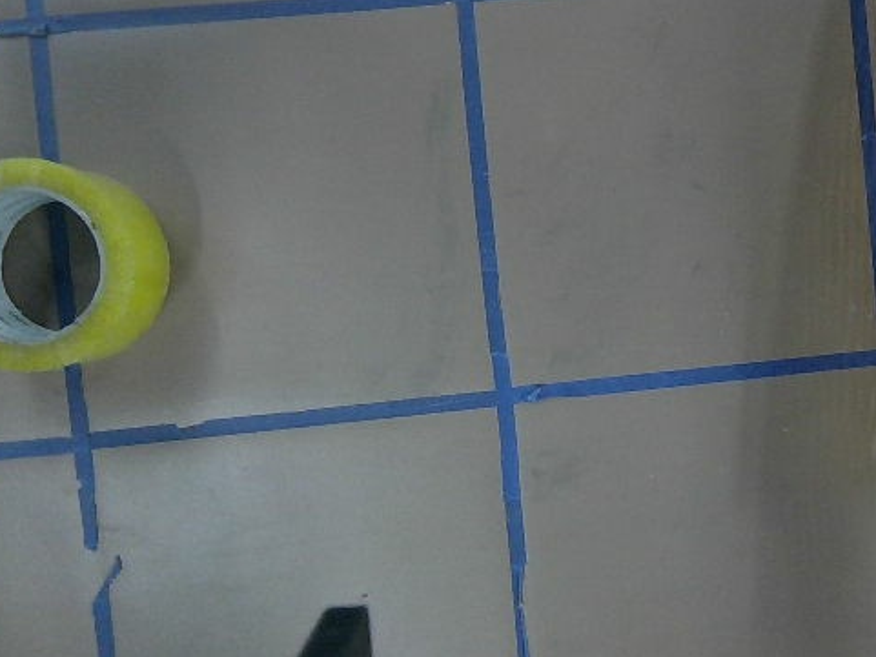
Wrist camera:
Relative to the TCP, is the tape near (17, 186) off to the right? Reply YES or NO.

NO

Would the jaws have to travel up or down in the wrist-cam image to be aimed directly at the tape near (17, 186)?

up

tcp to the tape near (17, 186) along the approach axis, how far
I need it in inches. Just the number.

11.2

